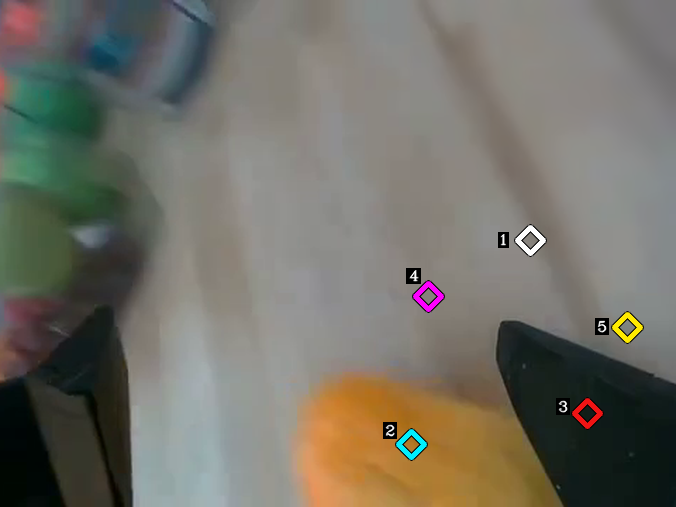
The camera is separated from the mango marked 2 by 14.2 centimetres.
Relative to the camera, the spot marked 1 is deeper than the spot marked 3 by 7.1 centimetres.
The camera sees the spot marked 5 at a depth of 12.7 centimetres.
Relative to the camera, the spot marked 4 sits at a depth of 16.8 centimetres.
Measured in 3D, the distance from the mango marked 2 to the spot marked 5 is 7.0 centimetres.
